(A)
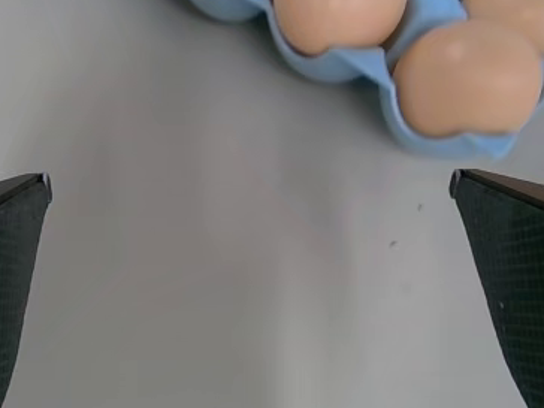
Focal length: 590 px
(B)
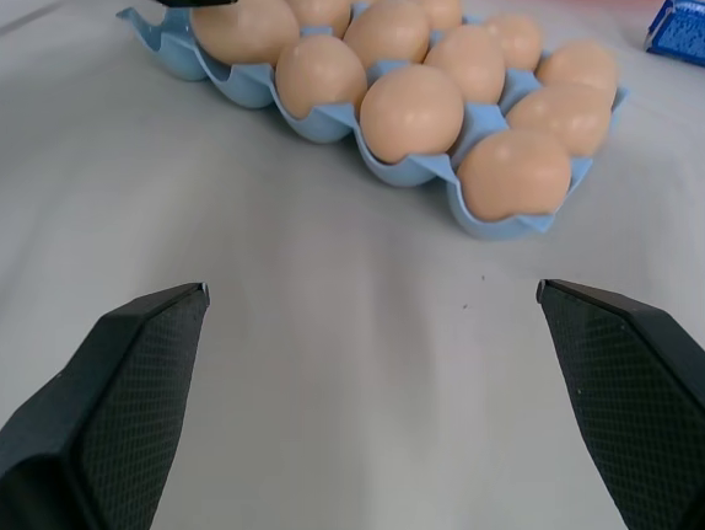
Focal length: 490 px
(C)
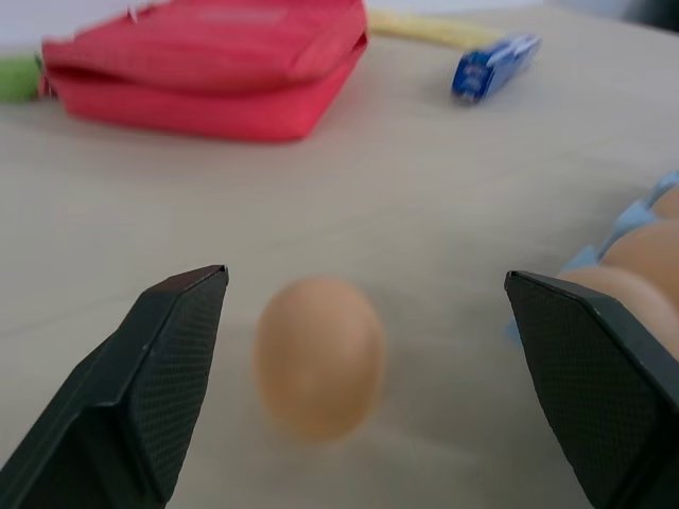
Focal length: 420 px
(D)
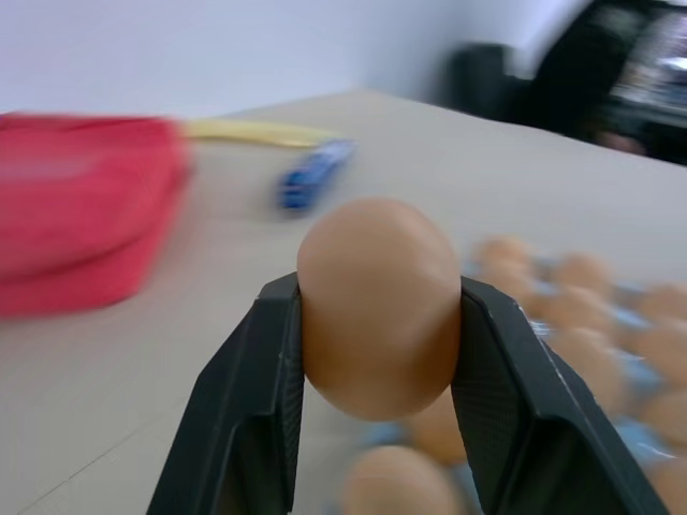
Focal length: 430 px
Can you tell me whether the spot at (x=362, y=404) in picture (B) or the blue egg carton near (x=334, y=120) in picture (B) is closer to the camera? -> the spot at (x=362, y=404) in picture (B)
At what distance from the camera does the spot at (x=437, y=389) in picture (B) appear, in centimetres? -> 15.9 centimeters
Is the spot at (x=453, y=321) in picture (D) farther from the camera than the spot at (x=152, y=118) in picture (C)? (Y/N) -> N
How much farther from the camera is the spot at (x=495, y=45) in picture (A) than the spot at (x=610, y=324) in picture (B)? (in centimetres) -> 9.6 centimeters
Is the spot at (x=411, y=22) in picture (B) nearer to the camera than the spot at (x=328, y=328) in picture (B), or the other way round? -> the spot at (x=328, y=328) in picture (B)
